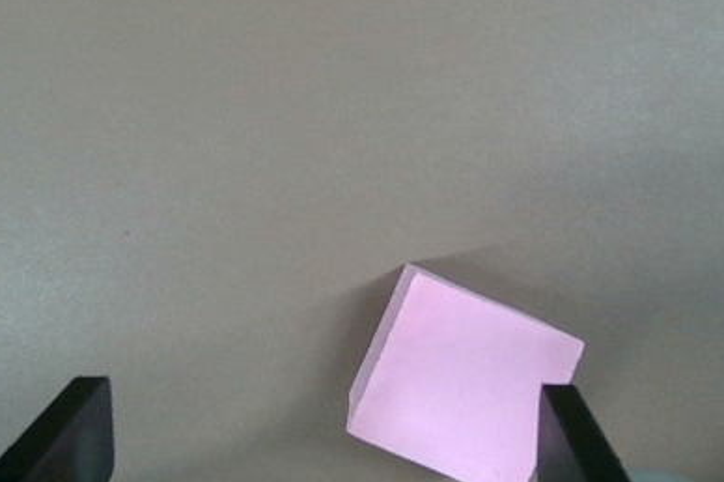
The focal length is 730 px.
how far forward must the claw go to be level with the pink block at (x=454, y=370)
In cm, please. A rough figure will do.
~8 centimeters.
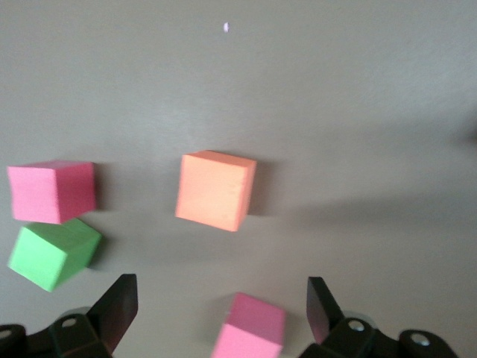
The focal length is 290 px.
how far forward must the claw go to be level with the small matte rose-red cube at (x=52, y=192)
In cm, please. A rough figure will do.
~14 centimeters.
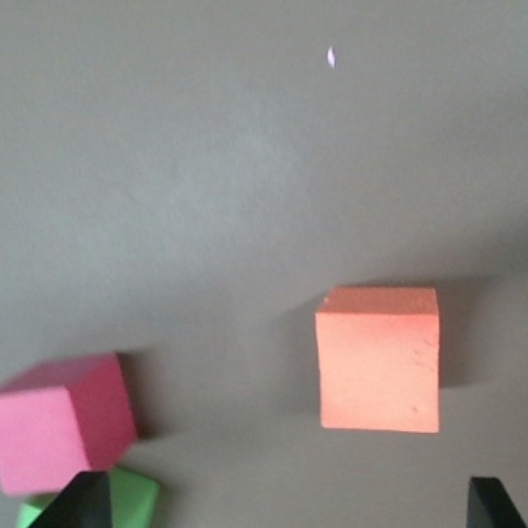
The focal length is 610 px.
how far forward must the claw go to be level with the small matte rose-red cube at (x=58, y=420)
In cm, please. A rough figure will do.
~17 centimeters.
